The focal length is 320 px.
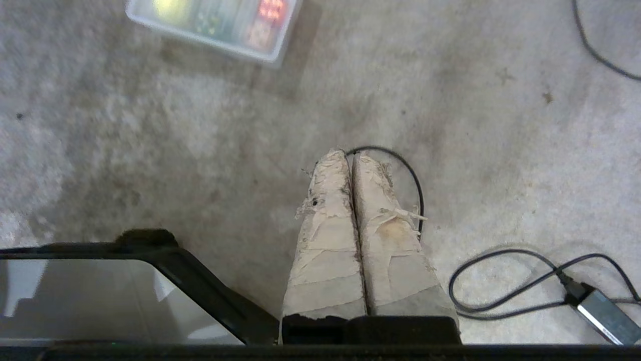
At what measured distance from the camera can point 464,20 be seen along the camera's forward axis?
0.580 metres

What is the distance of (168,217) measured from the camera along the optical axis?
603 millimetres

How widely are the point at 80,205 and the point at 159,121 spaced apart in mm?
224

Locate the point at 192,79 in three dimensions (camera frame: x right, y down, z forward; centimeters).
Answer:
(-24.4, -19.3, 60.3)

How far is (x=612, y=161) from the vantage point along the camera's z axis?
1.860ft

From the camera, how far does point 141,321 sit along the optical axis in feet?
1.156

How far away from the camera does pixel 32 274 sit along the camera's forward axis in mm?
353

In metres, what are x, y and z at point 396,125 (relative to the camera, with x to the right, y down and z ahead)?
(0.136, -0.105, 0.583)

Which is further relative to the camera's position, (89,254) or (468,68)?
(468,68)

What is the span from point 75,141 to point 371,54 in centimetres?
58.5

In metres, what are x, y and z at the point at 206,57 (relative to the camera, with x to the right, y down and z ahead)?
(-0.216, -0.235, 0.602)

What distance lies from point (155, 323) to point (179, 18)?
0.481 m

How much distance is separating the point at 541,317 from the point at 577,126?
34.6 centimetres

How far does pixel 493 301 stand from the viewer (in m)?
0.571

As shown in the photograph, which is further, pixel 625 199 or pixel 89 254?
pixel 625 199

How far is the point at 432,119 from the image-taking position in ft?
1.902

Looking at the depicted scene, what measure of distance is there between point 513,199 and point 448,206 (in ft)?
0.381

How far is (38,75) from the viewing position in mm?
618

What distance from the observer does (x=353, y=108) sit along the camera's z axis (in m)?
0.588

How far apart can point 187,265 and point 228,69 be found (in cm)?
37.4
